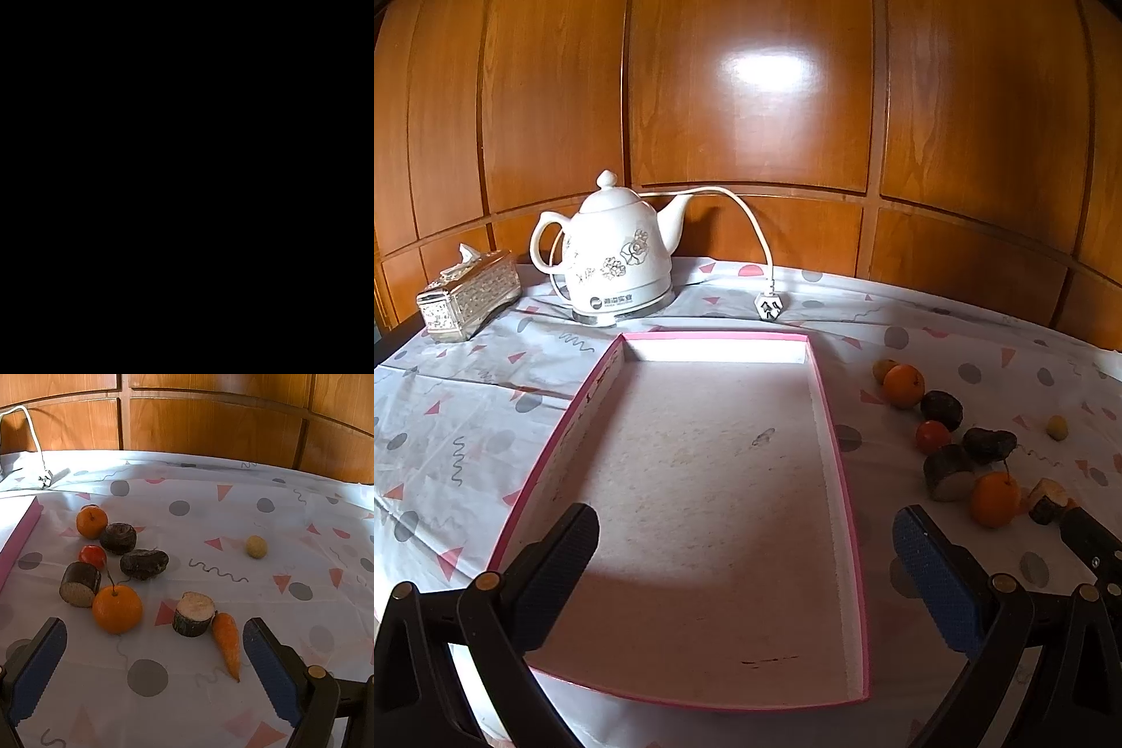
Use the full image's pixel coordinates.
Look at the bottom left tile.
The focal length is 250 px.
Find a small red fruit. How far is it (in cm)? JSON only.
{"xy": [92, 554], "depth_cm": 25.2}
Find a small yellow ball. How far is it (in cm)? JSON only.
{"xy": [256, 545], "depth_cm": 28.2}
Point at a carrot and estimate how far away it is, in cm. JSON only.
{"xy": [227, 643], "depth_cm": 18.5}
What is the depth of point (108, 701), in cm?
15.2
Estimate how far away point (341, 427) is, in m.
0.395
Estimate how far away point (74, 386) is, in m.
0.427
